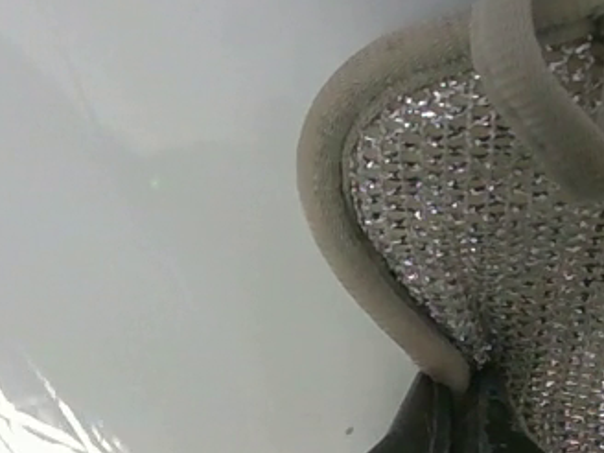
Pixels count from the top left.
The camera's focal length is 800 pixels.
From the viewpoint, the point at (107, 151) is farther than the point at (463, 413) by approximately 10.6 centimeters.
Relative to the camera, the point at (350, 185) sits at a depth of 13.2 centimeters.
A straight line from the point at (107, 151) to the point at (463, 413) would be 13.8 centimeters long.
The depth of the point at (34, 19) exceeds that of the point at (450, 81) by 9.7 centimeters.
